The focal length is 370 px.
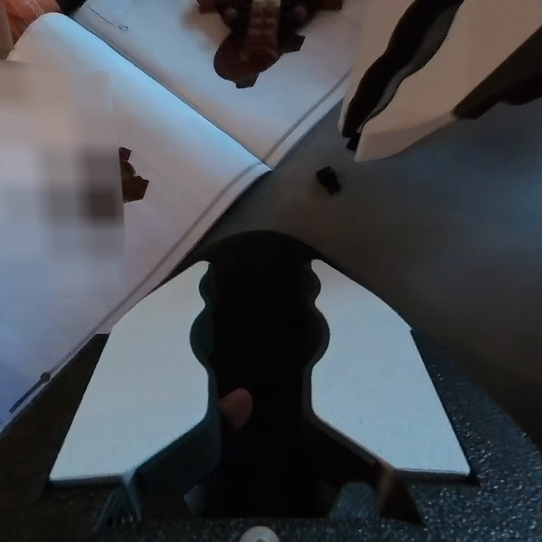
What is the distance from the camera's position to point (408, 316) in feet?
0.570

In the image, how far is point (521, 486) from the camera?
0.060 meters

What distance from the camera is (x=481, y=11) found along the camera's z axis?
12.4 cm

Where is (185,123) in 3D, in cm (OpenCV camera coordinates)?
(-4.9, -8.2, 21.4)

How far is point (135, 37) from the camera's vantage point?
0.239 m

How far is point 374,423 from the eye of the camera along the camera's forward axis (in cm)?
7.0

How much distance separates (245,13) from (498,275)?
0.667 ft

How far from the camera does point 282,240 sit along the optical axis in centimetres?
17.8

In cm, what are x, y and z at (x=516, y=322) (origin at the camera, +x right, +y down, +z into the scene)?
(10.9, 2.4, 16.9)

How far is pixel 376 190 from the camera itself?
0.194 metres

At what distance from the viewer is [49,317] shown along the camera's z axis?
18.9 cm

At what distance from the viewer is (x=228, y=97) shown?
219 millimetres

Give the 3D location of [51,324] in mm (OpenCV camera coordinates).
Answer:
(-114, 28, 188)
